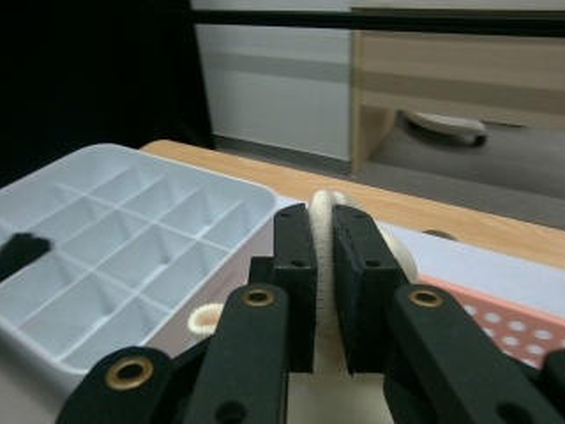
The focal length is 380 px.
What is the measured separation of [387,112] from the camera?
1835 millimetres

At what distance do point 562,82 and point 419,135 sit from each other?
76.5 centimetres

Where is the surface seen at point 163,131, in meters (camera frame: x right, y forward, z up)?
(-0.480, 1.549, 0.324)

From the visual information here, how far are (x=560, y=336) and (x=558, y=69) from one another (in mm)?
1200

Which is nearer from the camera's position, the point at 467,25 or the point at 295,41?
the point at 467,25

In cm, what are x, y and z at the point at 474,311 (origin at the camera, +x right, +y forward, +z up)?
(13.3, 26.3, -6.9)

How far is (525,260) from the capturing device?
1.280 ft

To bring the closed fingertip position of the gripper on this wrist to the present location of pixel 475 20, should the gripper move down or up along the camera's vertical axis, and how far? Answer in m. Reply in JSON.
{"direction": "up", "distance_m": 0.452}

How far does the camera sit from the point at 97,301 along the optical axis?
14.32 inches

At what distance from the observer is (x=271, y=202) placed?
398mm

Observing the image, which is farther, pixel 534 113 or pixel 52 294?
pixel 534 113

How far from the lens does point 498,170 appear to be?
1.578 metres

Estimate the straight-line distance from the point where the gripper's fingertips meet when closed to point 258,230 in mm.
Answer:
236

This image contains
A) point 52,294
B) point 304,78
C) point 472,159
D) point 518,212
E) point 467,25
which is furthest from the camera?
point 472,159

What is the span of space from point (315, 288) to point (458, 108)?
1.438m

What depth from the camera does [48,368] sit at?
0.297 m

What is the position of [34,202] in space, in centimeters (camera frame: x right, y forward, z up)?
(-30.3, 46.9, 1.2)

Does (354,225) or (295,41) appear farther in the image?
(295,41)

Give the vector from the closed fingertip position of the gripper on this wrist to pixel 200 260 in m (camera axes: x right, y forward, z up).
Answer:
(-0.091, 0.269, -0.040)

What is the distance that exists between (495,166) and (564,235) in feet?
4.317

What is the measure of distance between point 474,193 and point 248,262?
1364mm

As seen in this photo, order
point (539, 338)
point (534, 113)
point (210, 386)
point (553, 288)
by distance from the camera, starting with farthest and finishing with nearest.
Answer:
point (534, 113) > point (553, 288) > point (539, 338) > point (210, 386)

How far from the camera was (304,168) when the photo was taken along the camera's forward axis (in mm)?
1724

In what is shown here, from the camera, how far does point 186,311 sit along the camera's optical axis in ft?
0.938

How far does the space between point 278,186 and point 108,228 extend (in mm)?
245

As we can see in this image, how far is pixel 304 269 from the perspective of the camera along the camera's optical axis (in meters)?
0.077

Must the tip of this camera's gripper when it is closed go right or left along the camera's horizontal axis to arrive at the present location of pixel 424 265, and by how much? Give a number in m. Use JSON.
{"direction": "right", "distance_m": 0.138}
